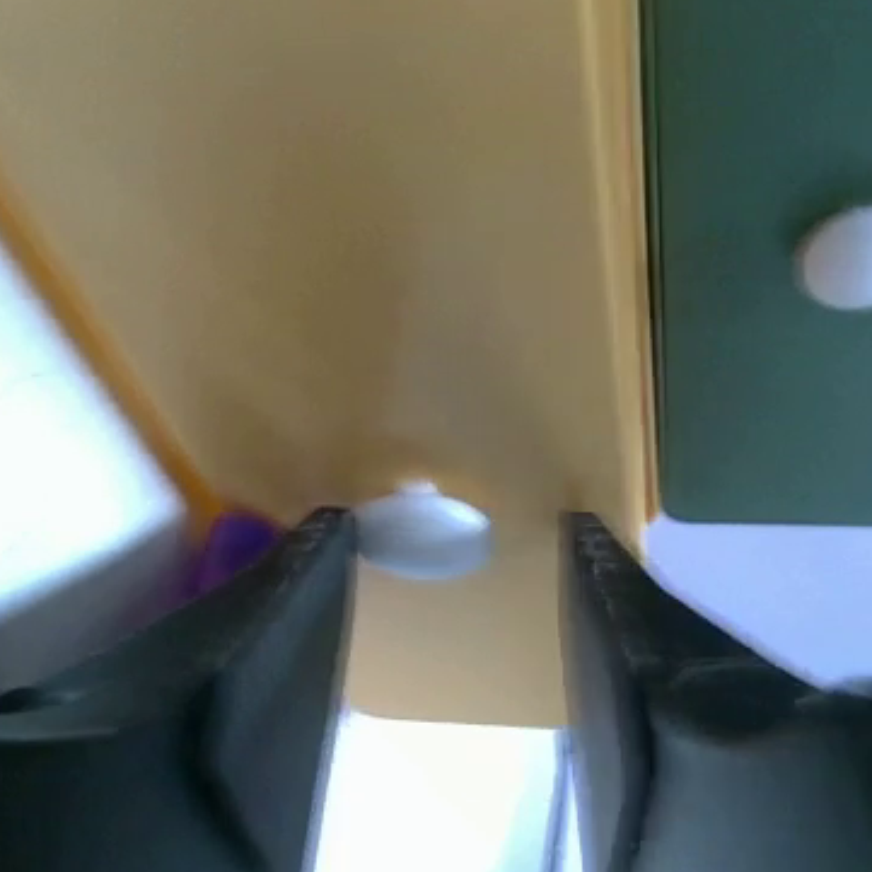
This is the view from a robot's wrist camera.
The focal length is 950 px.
what depth is the white knob at (x=421, y=535) at
Report lengths in centimeters. No need to be exact. Format: JSON
=> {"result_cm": 14}
